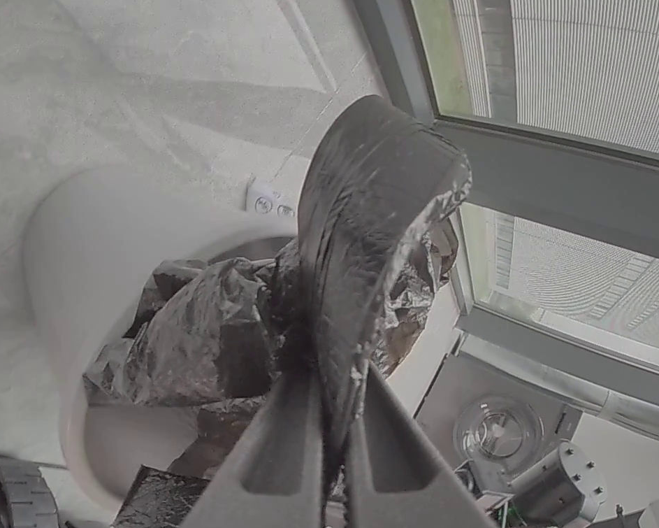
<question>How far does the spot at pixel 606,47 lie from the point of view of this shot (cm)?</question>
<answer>38.6 centimeters</answer>
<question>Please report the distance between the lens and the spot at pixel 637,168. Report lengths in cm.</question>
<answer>53.2 centimeters</answer>
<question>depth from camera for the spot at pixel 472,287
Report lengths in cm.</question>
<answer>173.1 centimeters</answer>
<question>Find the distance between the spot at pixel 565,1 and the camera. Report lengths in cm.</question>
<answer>35.9 centimeters</answer>
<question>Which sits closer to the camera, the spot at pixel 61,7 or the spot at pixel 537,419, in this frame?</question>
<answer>The spot at pixel 61,7</answer>
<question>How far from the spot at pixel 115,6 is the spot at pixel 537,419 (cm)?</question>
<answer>224.7 centimeters</answer>
